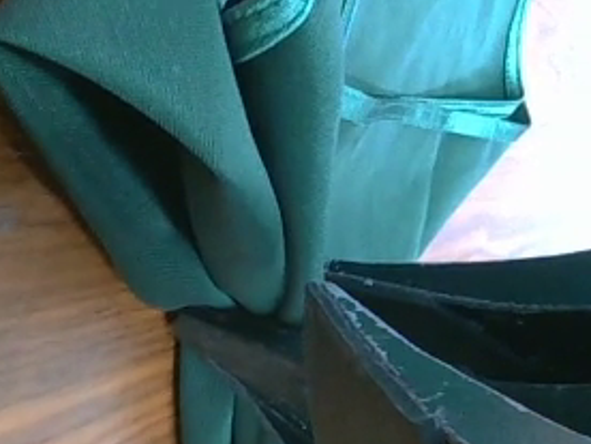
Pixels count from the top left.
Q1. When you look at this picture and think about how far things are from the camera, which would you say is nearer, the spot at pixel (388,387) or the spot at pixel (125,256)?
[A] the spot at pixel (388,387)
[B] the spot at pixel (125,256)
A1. [A] the spot at pixel (388,387)

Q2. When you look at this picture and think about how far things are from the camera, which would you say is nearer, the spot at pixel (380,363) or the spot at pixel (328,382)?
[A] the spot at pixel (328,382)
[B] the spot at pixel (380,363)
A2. [B] the spot at pixel (380,363)

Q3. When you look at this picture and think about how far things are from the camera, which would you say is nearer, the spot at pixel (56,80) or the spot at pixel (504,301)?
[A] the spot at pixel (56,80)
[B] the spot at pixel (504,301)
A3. [A] the spot at pixel (56,80)

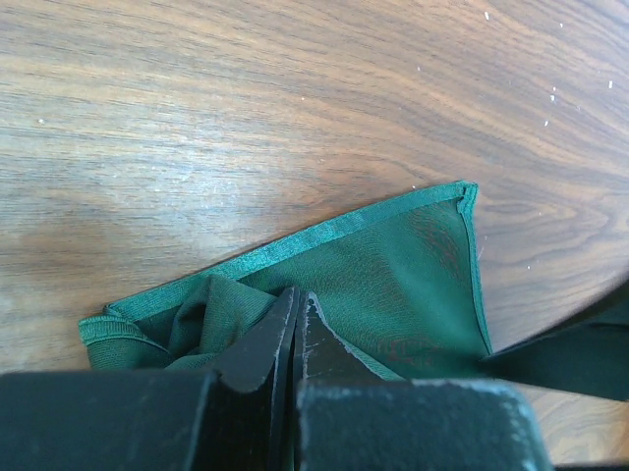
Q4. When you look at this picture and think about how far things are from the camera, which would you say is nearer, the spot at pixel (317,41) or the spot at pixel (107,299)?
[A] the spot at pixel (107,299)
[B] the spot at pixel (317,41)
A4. [A] the spot at pixel (107,299)

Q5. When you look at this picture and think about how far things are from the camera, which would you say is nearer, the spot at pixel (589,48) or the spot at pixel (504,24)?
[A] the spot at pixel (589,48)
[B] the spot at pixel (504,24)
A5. [B] the spot at pixel (504,24)

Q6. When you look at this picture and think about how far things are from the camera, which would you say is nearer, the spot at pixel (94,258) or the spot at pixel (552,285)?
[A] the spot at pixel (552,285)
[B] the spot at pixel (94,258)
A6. [B] the spot at pixel (94,258)

